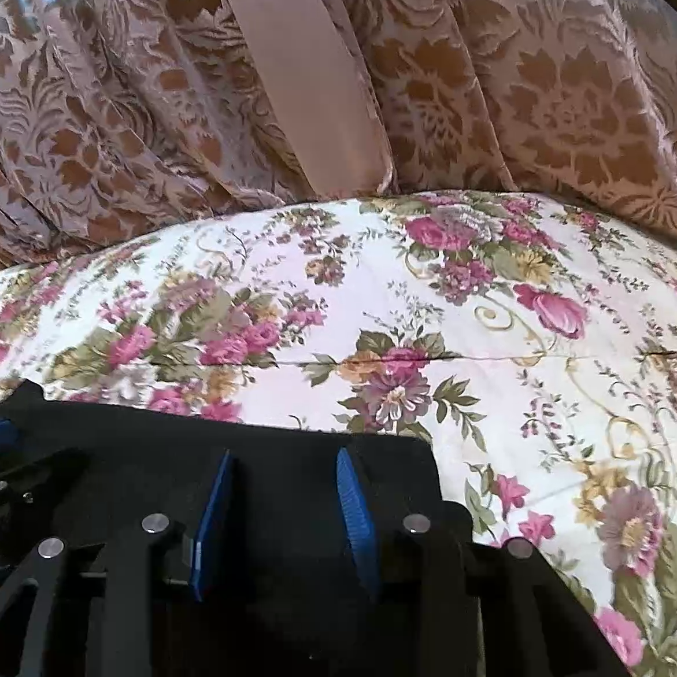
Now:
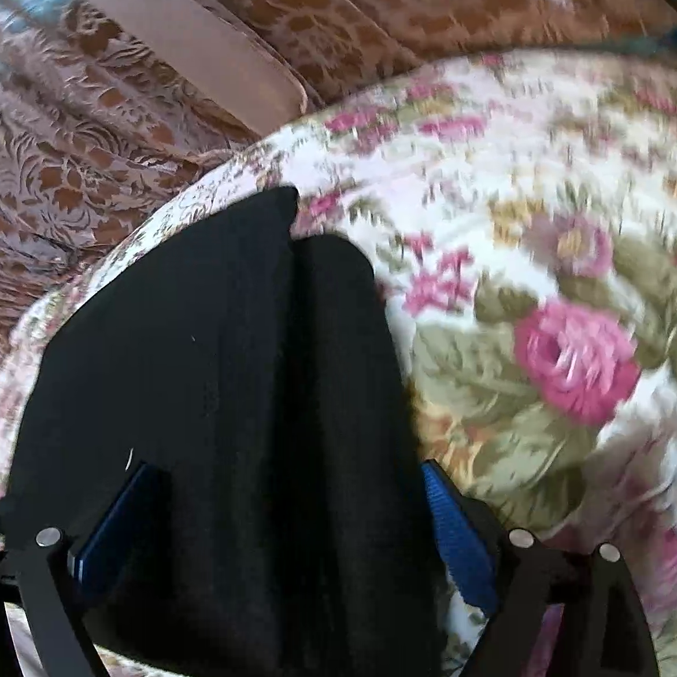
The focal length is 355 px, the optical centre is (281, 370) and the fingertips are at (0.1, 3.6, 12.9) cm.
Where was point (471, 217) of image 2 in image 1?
[565, 474]
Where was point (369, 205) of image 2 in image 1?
[461, 403]
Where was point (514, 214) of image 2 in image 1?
[601, 482]
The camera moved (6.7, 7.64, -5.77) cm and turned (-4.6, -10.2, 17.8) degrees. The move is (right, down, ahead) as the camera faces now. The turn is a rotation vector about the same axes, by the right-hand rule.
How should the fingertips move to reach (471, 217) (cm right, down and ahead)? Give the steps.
In image 1: (565, 474)
Lens distortion: too large to triangulate
Depth: about 16.3 cm
Right of the camera: about 10.6 cm
Down from the camera: about -8.5 cm
Offset = (right, down, depth) - fingertips = (10.6, -8.5, 16.3) - (0.1, 3.6, 12.9) = (10.5, -12.1, 3.4) cm
Between the fingers? no
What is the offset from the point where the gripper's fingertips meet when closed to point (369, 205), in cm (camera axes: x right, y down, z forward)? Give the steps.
In image 1: (461, 403)
Lens distortion: large, but it mostly cancels out here
With the camera's turn undone = (461, 403) rotated by (4.6, 10.2, -17.8) degrees = (546, 303)
Disparity in x = 546 - 369 = 177 px
Pixels from centre = 546 - 281 = 265 px
Depth = (focal length * move right - pixels from centre * move ahead) / disparity = (355 * 6.7 - 265 * (-5.77)) / 177 = (2378.5 - (-1529.05)) / 177 = 3907.55 / 177 = 22.1 cm
Right of the camera: about 6.1 cm
Down from the camera: about -11.4 cm
Offset = (right, down, depth) - fingertips = (6.1, -11.4, 22.1) - (0.1, 3.6, 12.9) = (6.0, -15.0, 9.2) cm
Between the fingers? no
